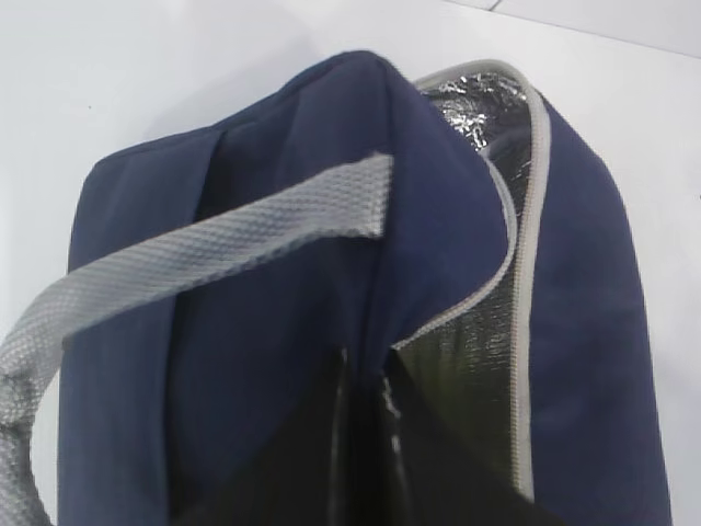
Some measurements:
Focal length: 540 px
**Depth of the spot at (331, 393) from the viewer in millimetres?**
approx. 94 millimetres

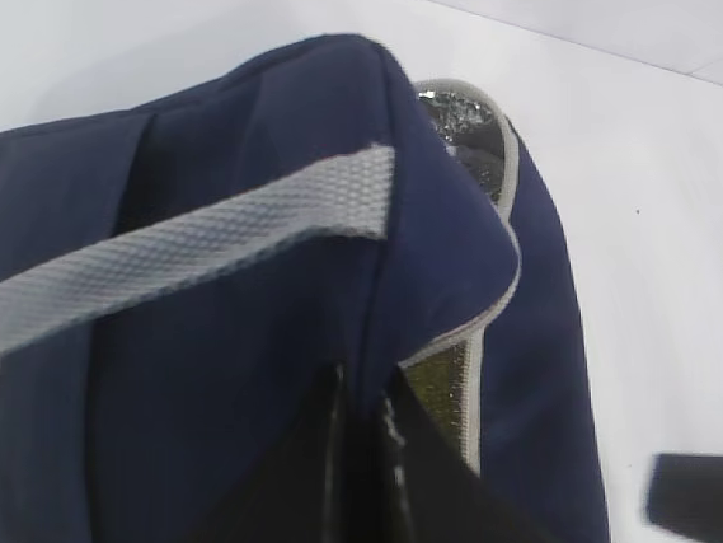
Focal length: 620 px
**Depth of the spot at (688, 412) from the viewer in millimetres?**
approx. 582 millimetres

